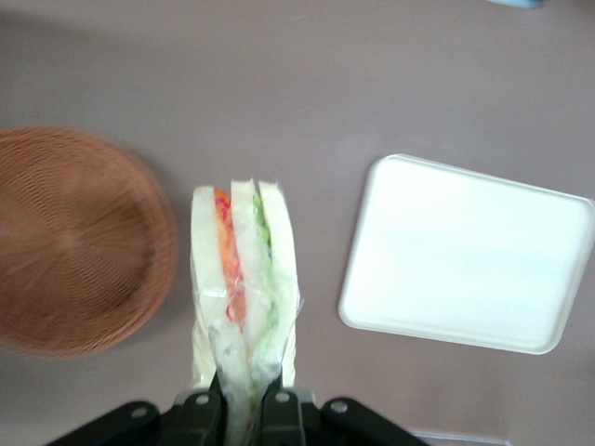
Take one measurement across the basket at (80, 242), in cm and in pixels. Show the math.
Physical size ≈ 27.9 cm
Edges: (88, 135), (88, 352)
Size in pixels = 352 − 135 = 217 px
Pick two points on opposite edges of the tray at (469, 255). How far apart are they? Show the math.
Physical size ≈ 26.9 cm
Edges: (450, 342), (488, 176)
Size in pixels = √((488 − 450)² + (342 − 176)²) = 170 px
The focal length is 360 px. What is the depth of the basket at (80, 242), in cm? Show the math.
Distance from the camera = focal length × physical size ÷ size in pixels = 360 × 27.9 ÷ 217 = 46.3 cm
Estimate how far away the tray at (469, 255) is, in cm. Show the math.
Distance from the camera = focal length × physical size ÷ size in pixels = 360 × 26.9 ÷ 170 = 57.0 cm
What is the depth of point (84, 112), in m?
0.478
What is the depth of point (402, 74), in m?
0.515
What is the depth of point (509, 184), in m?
0.554
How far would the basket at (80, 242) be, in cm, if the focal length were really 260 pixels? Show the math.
Distance from the camera = focal length × physical size ÷ size in pixels = 260 × 27.9 ÷ 217 = 33.4 cm
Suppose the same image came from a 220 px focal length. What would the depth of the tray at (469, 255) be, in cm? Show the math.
Distance from the camera = focal length × physical size ÷ size in pixels = 220 × 26.9 ÷ 170 = 34.8 cm
